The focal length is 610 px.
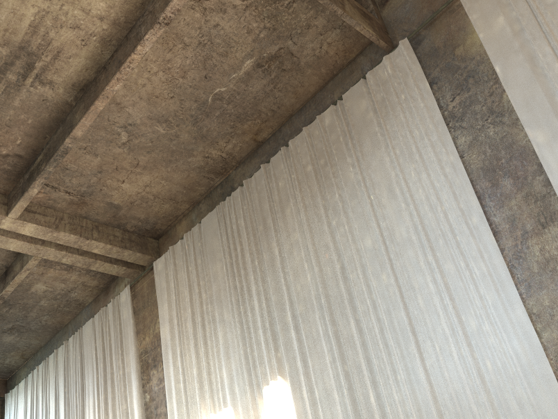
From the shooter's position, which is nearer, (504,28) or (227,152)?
(504,28)

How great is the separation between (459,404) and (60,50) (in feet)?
26.6

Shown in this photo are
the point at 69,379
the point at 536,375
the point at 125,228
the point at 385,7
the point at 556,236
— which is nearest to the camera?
the point at 536,375

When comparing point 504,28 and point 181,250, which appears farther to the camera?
point 181,250

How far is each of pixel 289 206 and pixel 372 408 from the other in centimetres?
416

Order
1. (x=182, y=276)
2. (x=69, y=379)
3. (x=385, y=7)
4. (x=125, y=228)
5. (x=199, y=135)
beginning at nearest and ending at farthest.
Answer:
(x=385, y=7) → (x=199, y=135) → (x=182, y=276) → (x=125, y=228) → (x=69, y=379)

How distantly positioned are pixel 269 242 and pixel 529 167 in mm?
4926

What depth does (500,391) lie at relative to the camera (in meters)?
7.32

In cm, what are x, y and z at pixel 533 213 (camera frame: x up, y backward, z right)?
(-6, -795, 329)

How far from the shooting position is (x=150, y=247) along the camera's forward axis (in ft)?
47.8

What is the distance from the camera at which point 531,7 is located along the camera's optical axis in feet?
28.8

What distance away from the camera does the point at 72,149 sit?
39.1ft

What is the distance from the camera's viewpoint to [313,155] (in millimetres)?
11254

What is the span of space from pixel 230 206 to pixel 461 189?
5.40 m

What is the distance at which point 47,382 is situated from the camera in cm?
1695

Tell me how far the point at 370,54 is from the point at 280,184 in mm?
2825

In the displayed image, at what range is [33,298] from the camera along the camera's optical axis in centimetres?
1597

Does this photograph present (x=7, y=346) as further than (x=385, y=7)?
Yes

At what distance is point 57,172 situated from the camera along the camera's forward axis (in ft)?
40.6

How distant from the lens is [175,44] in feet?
34.3

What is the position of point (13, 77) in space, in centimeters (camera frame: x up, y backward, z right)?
(217, -1037, -440)

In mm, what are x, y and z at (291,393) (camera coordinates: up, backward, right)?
(-3044, -9867, 201)

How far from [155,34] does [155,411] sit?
25.7ft
